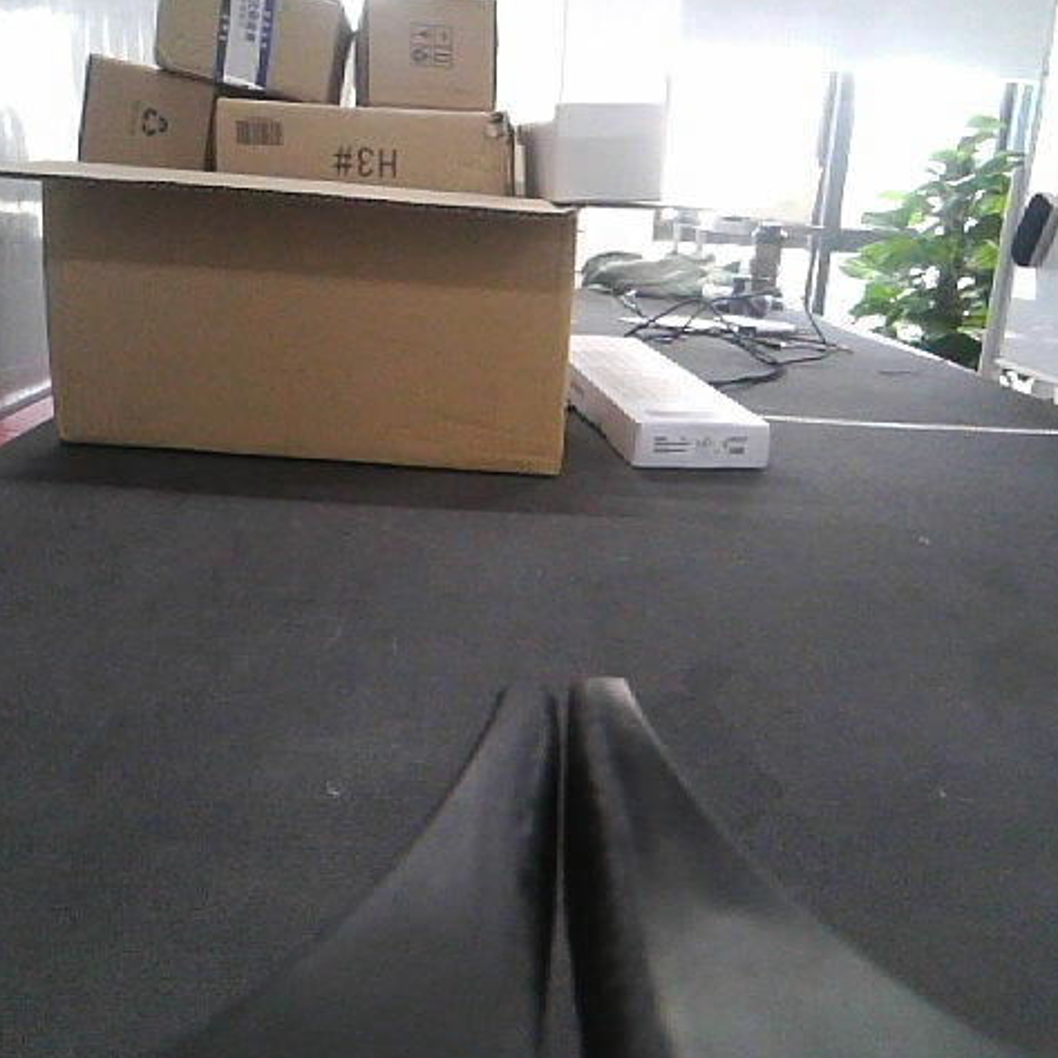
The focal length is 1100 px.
From one end to the other, the big cardboard box at column 262, row 316 is roughly 0.439m.
Relative to the camera, the big cardboard box at column 262, row 316 sits at a depth of 0.946m.
